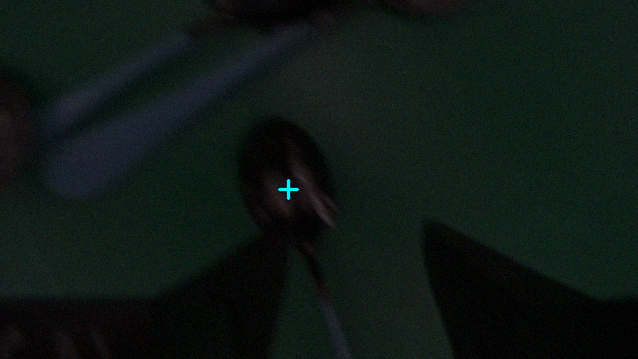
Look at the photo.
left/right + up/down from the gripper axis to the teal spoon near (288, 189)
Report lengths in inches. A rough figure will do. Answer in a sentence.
Aiming the tool tip at the teal spoon near (288, 189) without moving forward requires 1 inch left and 0 inches up.
